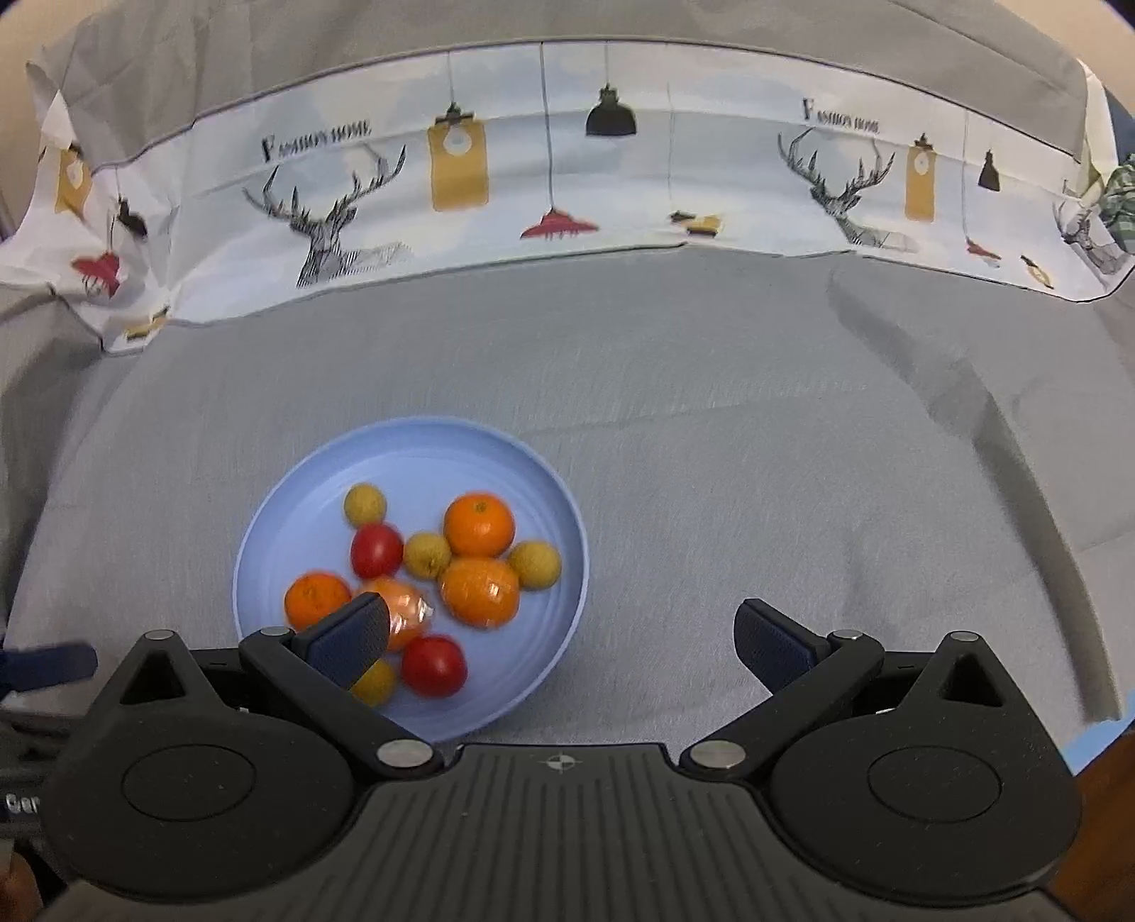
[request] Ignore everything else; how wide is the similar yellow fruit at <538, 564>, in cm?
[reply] about 2.7 centimetres
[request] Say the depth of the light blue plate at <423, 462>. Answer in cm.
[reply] about 32.1 centimetres
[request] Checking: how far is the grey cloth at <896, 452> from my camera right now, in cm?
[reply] about 33.0 centimetres
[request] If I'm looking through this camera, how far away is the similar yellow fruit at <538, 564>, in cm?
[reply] about 26.4 centimetres
